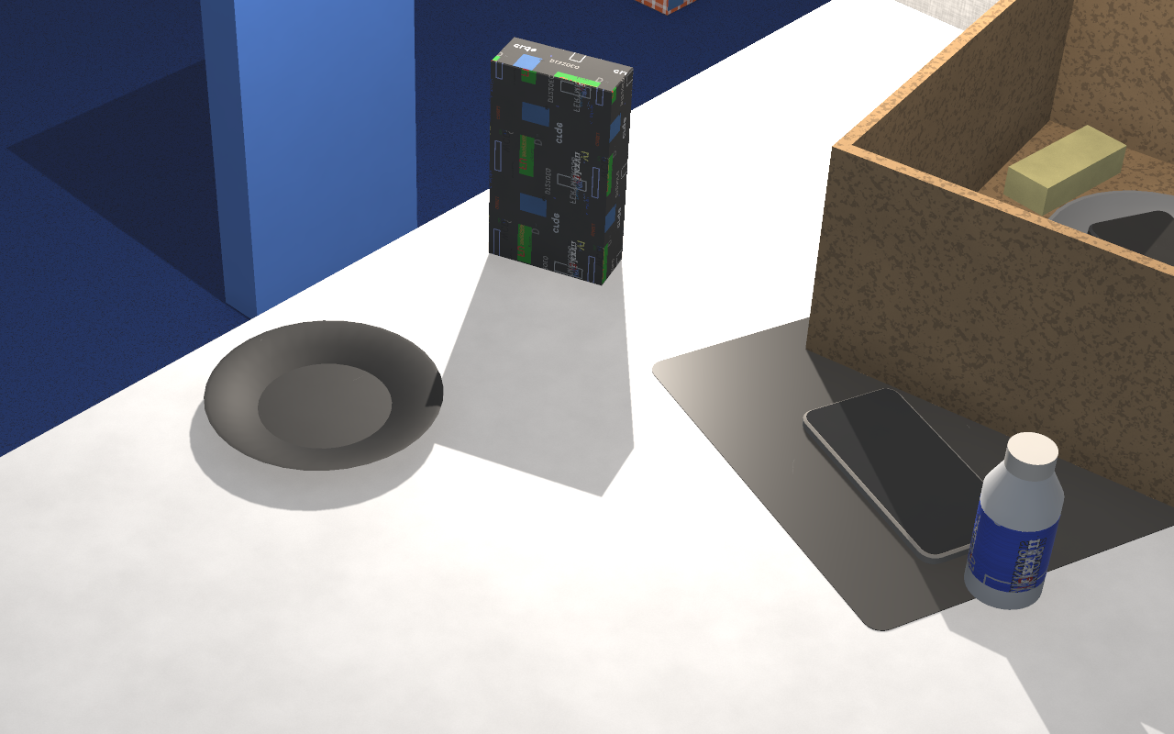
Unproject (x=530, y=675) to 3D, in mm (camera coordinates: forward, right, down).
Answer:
(1241, -33, 182)

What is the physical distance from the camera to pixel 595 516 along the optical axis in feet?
4.437

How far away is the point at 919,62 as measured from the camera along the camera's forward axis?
182.3 cm

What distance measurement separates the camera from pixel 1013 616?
1296 mm

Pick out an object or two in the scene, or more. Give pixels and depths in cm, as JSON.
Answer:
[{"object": "phone", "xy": [902, 471], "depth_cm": 138.5}, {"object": "block", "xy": [1064, 170], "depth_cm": 164.3}]

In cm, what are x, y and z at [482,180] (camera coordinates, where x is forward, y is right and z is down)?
(303.6, -15.0, -26.9)

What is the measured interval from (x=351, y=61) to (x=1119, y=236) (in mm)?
1335

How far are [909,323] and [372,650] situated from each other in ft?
1.435

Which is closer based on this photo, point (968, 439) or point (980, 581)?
point (980, 581)

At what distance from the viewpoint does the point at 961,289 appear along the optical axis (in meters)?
1.390

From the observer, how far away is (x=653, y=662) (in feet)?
4.112

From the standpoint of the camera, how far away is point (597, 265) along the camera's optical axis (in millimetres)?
1539

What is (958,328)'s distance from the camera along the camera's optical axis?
1.408 meters

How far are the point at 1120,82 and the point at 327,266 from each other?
1.353 meters

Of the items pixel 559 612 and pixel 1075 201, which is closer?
pixel 559 612

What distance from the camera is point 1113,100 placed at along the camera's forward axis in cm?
170.5

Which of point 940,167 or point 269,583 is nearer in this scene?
point 269,583

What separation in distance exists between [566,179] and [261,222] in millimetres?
1223
